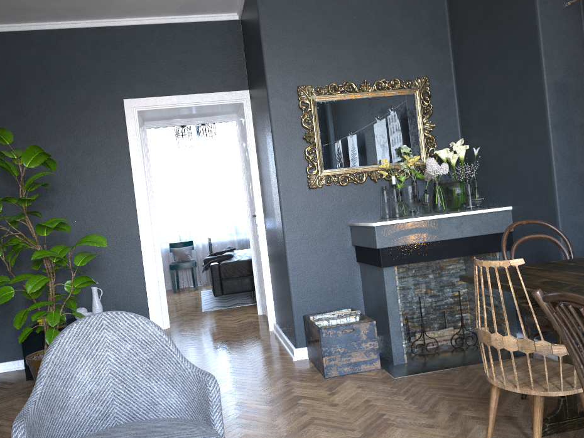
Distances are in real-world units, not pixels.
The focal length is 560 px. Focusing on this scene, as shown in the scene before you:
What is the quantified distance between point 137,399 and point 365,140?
277 cm

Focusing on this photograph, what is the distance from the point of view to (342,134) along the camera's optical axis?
13.8 feet

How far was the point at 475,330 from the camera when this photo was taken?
4.28 m

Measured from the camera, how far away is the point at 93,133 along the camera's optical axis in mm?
5018

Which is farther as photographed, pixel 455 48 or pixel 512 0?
pixel 455 48

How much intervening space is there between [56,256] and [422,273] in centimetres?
270

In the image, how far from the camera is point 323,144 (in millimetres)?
4186

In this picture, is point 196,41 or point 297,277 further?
point 196,41

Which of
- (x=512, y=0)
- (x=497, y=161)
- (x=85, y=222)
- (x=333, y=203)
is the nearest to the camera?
(x=512, y=0)

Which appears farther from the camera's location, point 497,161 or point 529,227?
point 497,161

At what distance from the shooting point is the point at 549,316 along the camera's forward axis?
156 centimetres

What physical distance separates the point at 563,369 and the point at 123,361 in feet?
5.52

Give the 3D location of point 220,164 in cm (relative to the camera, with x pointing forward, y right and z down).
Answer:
(973, -124, -96)

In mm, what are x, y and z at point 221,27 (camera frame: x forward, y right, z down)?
(5215, -652, -1788)

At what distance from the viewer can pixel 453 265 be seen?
434 cm

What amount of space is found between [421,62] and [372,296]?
186 cm

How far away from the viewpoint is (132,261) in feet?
16.6

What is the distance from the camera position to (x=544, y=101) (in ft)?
10.9

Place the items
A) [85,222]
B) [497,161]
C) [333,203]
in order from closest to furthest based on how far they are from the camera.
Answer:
[497,161], [333,203], [85,222]

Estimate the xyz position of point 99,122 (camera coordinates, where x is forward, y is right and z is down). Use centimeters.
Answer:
(503, -173, -87)

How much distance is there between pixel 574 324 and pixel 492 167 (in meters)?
2.70

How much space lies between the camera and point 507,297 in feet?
12.7

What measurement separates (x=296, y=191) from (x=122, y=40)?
2.29m
